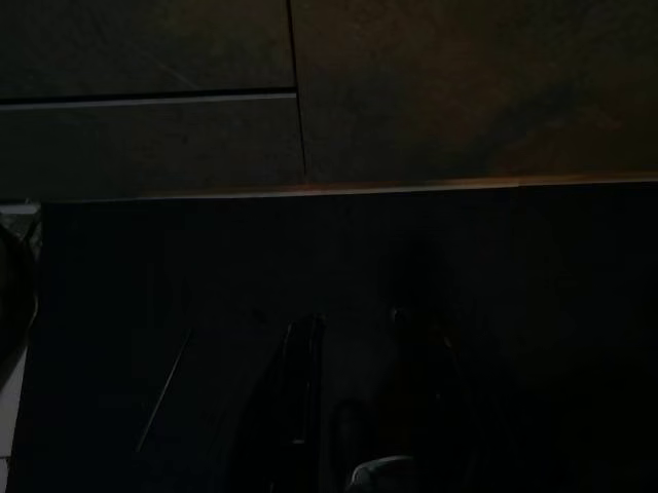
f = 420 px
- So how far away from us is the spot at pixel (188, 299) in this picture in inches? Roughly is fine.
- 28 in
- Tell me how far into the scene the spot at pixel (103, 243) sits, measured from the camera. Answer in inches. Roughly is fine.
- 29 in
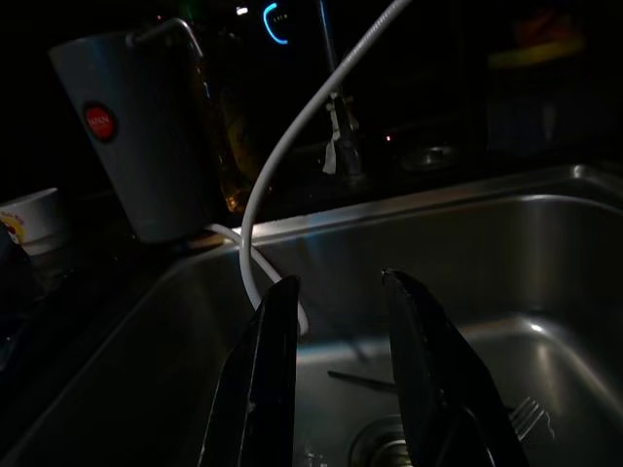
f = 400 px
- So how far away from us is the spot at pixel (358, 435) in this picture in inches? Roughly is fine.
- 18 in
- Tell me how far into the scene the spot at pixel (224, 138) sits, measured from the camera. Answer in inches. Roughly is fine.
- 20 in
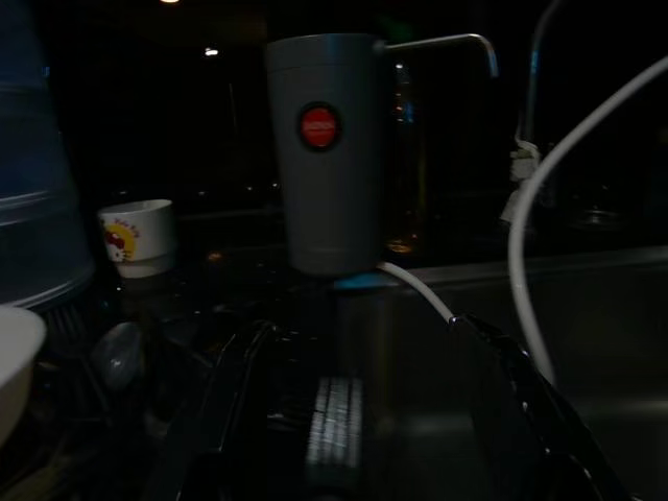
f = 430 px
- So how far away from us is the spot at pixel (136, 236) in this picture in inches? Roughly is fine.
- 20 in
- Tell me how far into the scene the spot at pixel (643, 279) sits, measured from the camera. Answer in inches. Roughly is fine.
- 20 in
